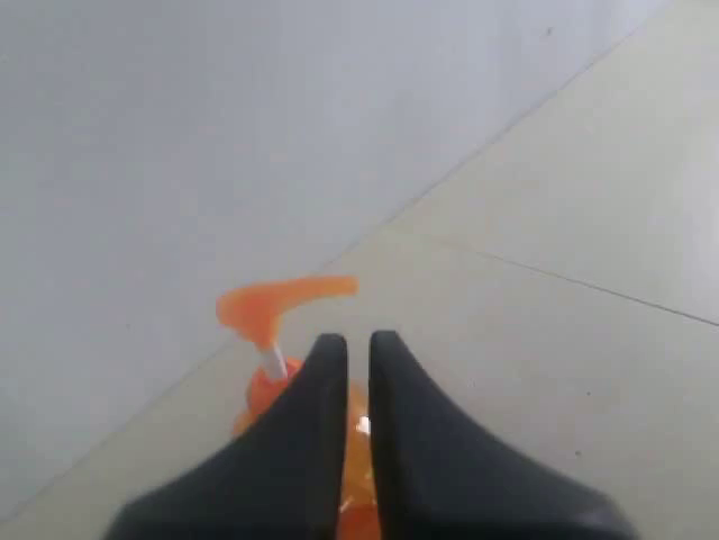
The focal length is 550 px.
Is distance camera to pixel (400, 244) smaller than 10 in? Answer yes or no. No.
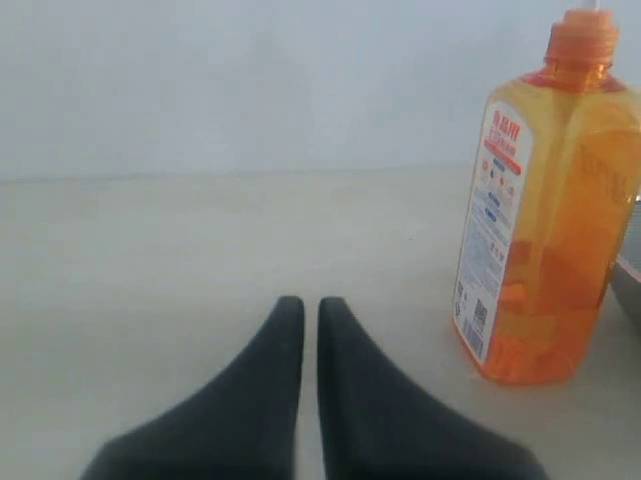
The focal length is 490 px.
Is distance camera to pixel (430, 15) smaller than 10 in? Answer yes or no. No.
